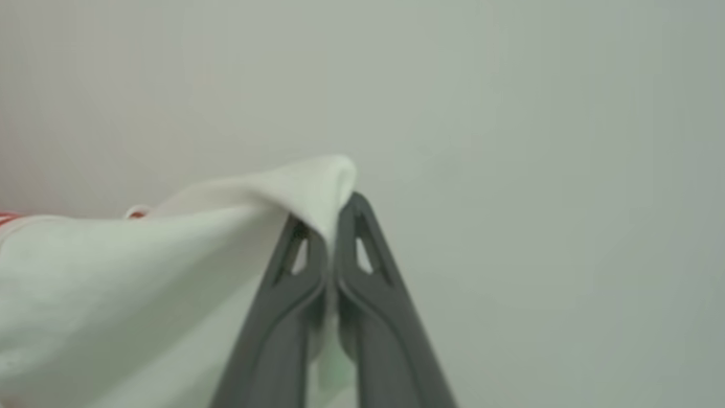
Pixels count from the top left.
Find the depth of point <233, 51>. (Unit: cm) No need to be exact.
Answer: Maybe 29cm.
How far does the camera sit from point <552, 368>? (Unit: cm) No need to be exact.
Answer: Maybe 35cm.
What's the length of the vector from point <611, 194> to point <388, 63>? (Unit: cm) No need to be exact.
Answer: roughly 16cm
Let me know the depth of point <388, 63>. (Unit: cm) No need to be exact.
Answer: The camera is 29cm from point <388, 63>.
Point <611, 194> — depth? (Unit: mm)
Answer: It's roughly 319mm from the lens.
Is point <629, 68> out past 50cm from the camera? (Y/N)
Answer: N.
